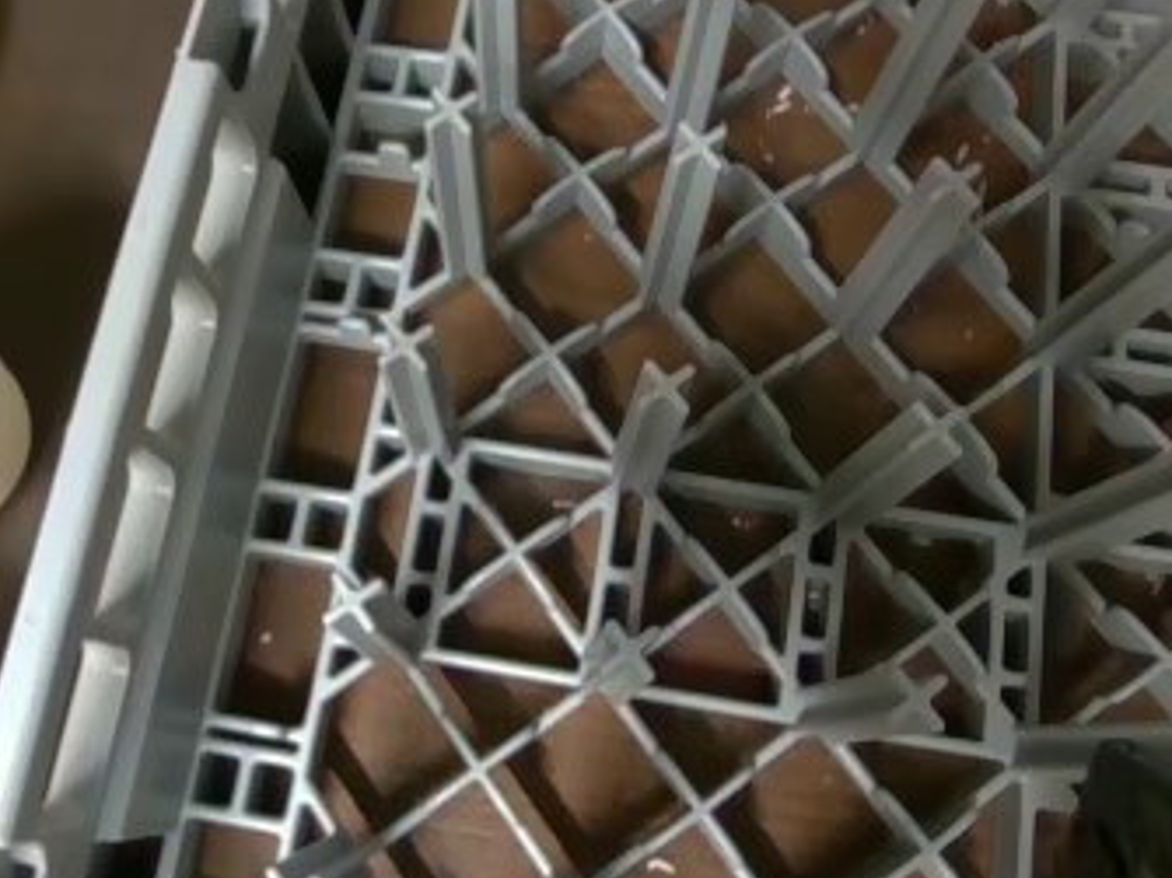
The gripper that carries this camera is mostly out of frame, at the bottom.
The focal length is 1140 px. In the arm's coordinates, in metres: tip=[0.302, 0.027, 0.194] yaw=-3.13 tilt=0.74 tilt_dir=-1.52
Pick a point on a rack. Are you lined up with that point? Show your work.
Rack: at (781, 442)
Going straight down, the gripper lands at: (521, 823)
Error right in the picture ≈ 0.068 m
Error up in the picture ≈ 0.096 m
Picture right, in the arm's axes = (cos(yaw), sin(yaw)) = (cos(-3.13), sin(-3.13)) = (-1.000, -0.012)
Picture up, in the arm's axes = (-sin(yaw), cos(yaw)) = (0.012, -1.000)
Move = error right × picture right + error up × picture up = 0.068 × (-1.000, -0.012) + 0.096 × (0.012, -1.000) = (-0.067, -0.097) m
New position = tip + move = (0.302, 0.027) + (-0.067, -0.097) = (0.235, -0.070) m
Length of the move = √((-0.067)² + (-0.097)²) = 0.118 m
Lined up (within 0.02 m)? 0.118 ≥ 0.02, so no
